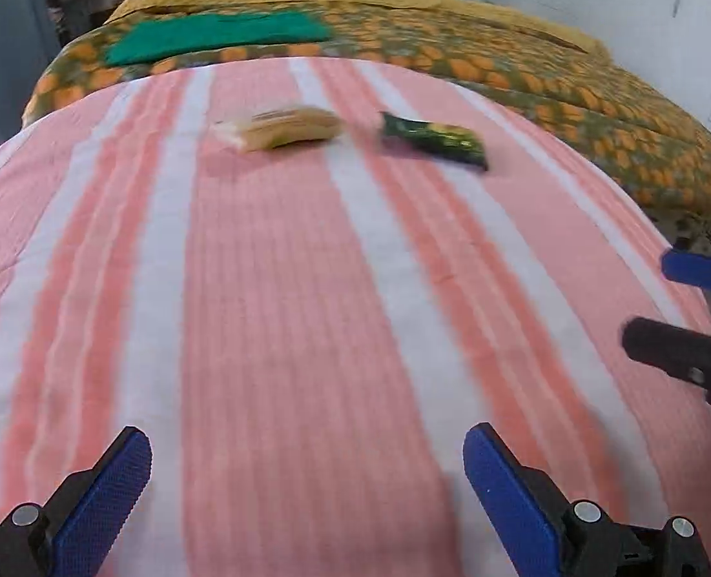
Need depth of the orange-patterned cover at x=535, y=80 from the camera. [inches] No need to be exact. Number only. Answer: 22
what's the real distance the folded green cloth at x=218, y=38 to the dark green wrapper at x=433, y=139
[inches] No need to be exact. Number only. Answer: 17
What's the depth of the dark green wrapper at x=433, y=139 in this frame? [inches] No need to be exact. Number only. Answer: 11
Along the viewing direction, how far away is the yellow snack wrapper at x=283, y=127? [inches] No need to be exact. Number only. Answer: 10
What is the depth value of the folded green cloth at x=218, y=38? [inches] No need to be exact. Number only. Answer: 19
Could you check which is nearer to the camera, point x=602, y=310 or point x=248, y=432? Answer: point x=248, y=432
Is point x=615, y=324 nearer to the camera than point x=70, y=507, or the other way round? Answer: point x=70, y=507
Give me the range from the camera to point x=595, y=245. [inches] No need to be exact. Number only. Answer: 10
